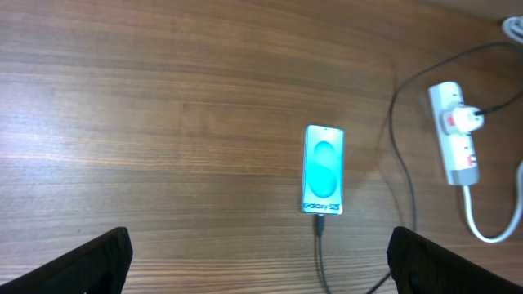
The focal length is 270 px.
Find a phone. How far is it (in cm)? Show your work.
Position in the image: (322, 184)
Opposite edges: (321, 213), (324, 126)
Apparent size = √((324 - 321)² + (213 - 126)²) = 87 px
Real size ≈ 14.3 cm
Depth = focal length · real size / apparent size = 270 · 14.3 / 87 = 44.4 cm
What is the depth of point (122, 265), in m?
0.090
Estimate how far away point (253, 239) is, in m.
0.398
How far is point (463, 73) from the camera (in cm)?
58.1
